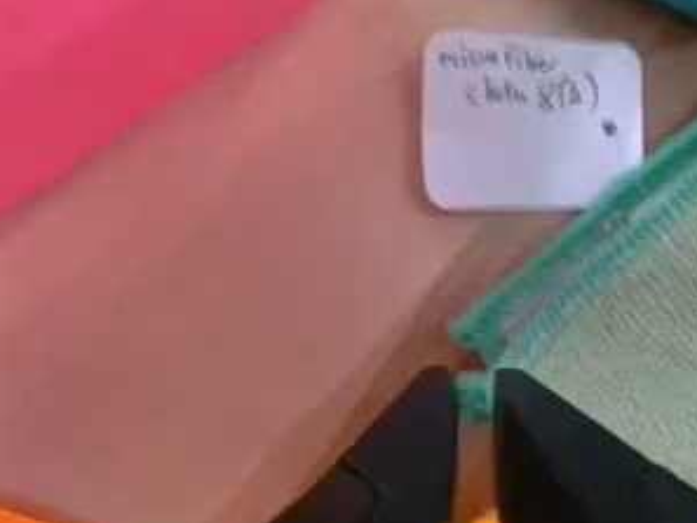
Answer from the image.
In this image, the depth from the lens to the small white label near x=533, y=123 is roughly 16.6 cm.
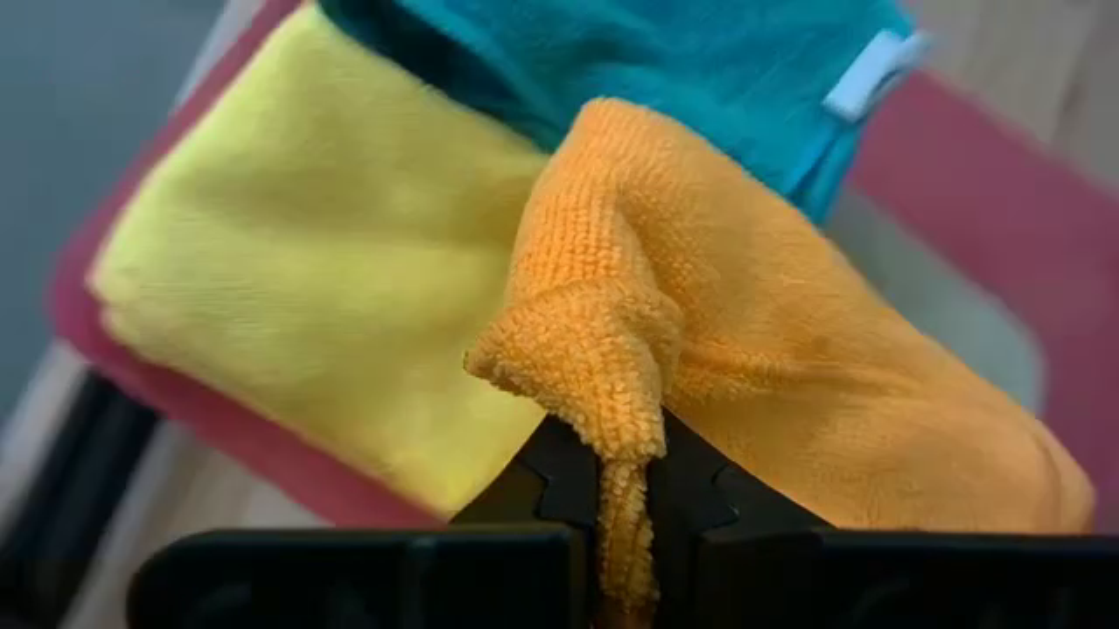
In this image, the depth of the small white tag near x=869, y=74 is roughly 15.5 cm.
